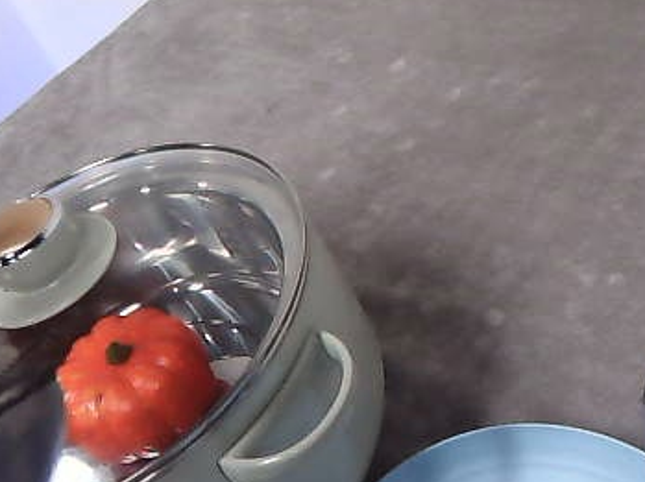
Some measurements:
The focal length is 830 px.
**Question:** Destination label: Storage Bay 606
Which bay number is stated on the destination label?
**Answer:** Bay 606

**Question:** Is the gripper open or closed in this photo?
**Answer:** It cannot be determined with certainty, as the photo does not clearly show both of the gripper's fingers.

**Question:** What depth does the camera see the pumpkin at <133, 383> at?
**Answer:** Approximately 42.1 centimetres.

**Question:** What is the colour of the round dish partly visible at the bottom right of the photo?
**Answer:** The dish is light blue.

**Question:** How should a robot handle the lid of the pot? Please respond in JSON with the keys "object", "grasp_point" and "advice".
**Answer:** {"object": "pot lid", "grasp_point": "the knob on top of the lid", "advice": "Grip the knob firmly, lift slowly and keep the lid level, as its transparent part may be breakable."}

